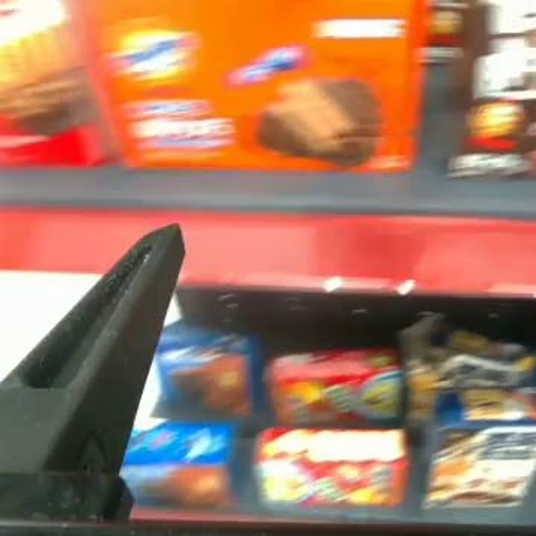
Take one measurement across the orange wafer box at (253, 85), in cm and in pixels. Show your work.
True span ≈ 18.0 cm
Edge pixels: (100, 85), (419, 85)
Apparent span = 419 − 100 = 319 px
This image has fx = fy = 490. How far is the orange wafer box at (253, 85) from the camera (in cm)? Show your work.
Depth = focal length × true span / apparent span = 490 × 18.0 / 319 = 27.6 cm
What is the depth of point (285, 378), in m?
0.575
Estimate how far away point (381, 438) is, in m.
0.514
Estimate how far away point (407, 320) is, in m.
0.590
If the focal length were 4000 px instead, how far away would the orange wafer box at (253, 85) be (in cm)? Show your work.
Depth = focal length × true span / apparent span = 4000 × 18.0 / 319 = 225.7 cm
